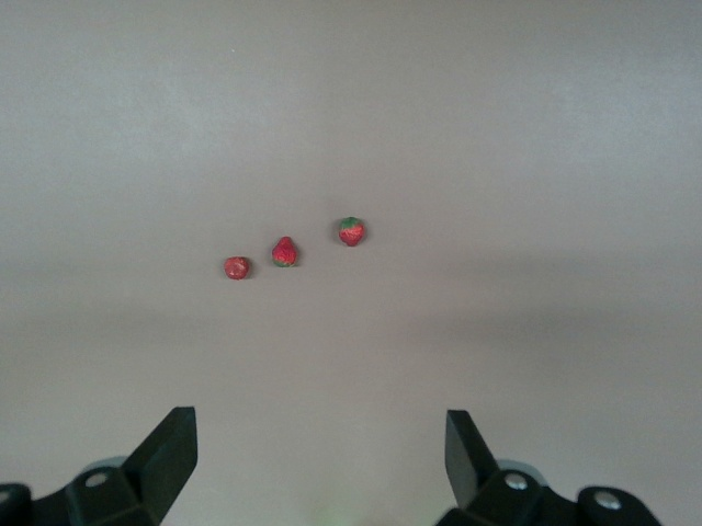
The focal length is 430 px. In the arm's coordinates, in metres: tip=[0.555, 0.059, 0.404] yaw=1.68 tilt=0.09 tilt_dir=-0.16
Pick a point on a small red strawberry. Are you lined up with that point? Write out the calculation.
Small red strawberry: at (352, 229)
Spot straight below the gripper: (349, 248)
Gap right in the picture ≈ 0.005 m
Gap up in the picture ≈ 0.028 m
Picture right, in the arm's axes = (cos(yaw), sin(yaw)) = (cos(1.68), sin(1.68)) = (-0.109, 0.994)
Picture up, in the arm's axes = (-sin(yaw), cos(yaw)) = (-0.994, -0.109)
Move = gap right × picture right + gap up × picture up = 0.005 × (-0.109, 0.994) + 0.028 × (-0.994, -0.109) = (-0.028, 0.002) m
Goal = tip + move = (0.555, 0.059) + (-0.028, 0.002) = (0.527, 0.061) m
Distance to move = √((-0.028)² + 0.002²) = 0.028 m
Lined up (within 0.02 m)? 0.028 ≥ 0.02, so no
